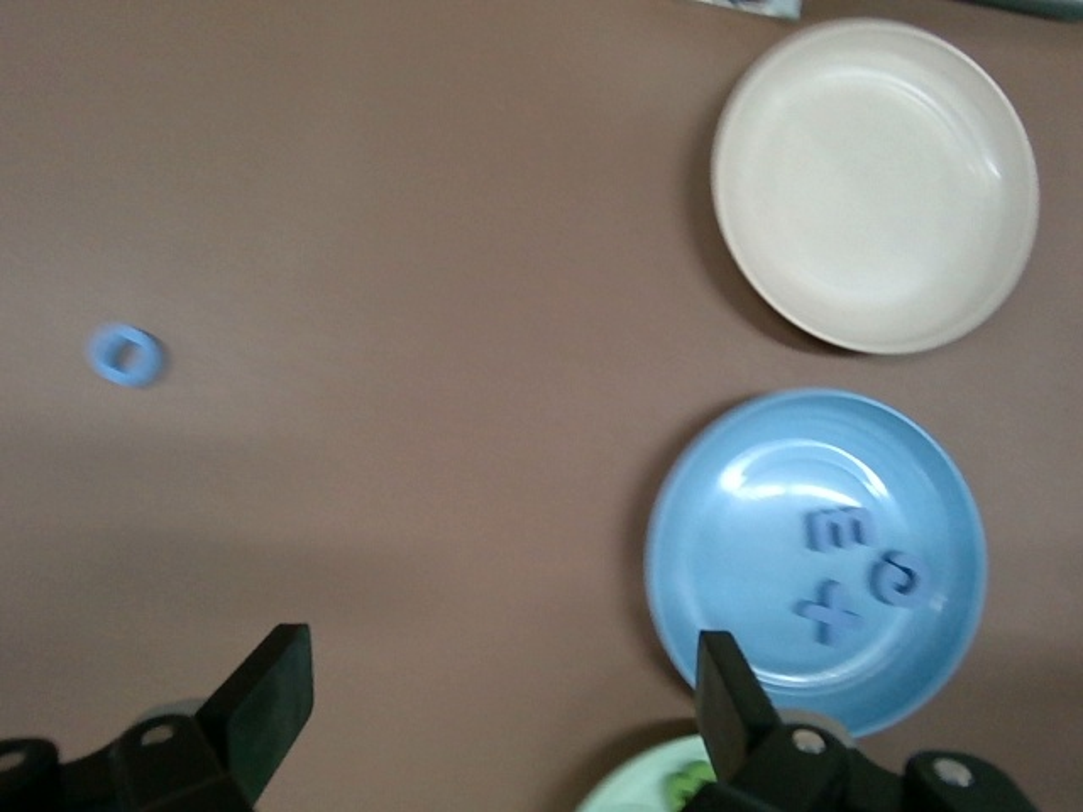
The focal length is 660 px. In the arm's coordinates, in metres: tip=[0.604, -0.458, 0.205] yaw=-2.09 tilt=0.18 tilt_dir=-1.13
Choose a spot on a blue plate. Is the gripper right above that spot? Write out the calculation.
Blue plate: pixel (818, 533)
Spot straight below the gripper: (491, 548)
Offset right in the image ≈ 0.190 m
Offset up in the image ≈ 0.002 m
Image right, in the arm's axes = (cos(yaw), sin(yaw)) = (cos(-2.09), sin(-2.09)) = (-0.496, -0.868)
Image up, in the arm's axes = (-sin(yaw), cos(yaw)) = (0.868, -0.496)
Move = offset right × image right + offset up × image up = 0.190 × (-0.496, -0.868) + 0.002 × (0.868, -0.496) = (-0.093, -0.166) m
Goal = tip + move = (0.604, -0.458) + (-0.093, -0.166) = (0.511, -0.624) m
Distance to move = √((-0.093)² + (-0.166)²) = 0.190 m
Lined up (within 0.02 m)? 0.190 ≥ 0.02, so no
